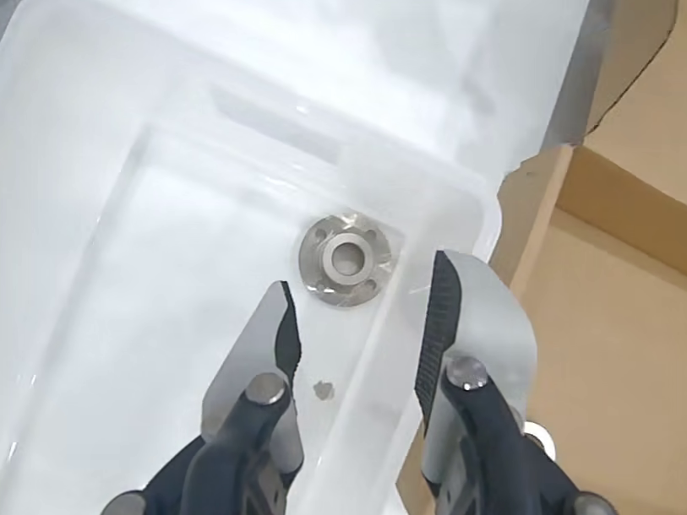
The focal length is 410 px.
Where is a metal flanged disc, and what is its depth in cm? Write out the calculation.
Pixel: (344, 256)
Edge pixels: (334, 215), (355, 305)
Span in pixels = √((355 − 334)² + (305 − 215)²) = 92 px
Real span ≈ 5.8 cm
Depth = focal length × real span ÷ span in pixels = 410 × 5.8 ÷ 92 = 25.8 cm
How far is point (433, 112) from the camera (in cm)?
26.4
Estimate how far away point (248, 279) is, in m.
0.247
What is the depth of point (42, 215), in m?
0.227
